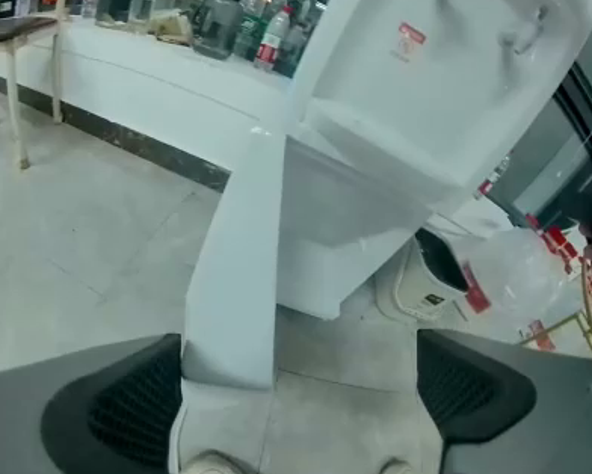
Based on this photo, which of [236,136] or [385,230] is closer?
[385,230]

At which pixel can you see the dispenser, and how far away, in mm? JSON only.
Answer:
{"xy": [447, 43], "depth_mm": 186}

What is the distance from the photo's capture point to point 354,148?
26.0 cm

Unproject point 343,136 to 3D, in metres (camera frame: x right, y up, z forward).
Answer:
(0.055, 0.118, 0.251)

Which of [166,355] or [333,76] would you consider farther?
[333,76]

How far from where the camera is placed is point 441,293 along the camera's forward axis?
0.55 m

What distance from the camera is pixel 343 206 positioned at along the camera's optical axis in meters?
0.38

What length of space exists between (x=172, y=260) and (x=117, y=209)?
23.2 centimetres

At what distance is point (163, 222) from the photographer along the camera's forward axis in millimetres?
580

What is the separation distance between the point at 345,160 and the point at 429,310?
0.56m

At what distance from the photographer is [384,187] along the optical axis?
0.32m

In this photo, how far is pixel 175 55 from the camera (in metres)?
0.48

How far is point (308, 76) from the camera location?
22.4 centimetres

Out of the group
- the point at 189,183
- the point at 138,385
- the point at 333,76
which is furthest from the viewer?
the point at 189,183

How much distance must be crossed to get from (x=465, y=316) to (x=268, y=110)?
822 millimetres

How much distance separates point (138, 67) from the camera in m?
0.50

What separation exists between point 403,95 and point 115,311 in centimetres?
62.0

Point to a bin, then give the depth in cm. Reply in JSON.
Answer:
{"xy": [446, 284], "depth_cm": 51.7}

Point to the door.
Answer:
(243, 254)

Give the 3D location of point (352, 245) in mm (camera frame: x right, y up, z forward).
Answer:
(120, -18, 477)
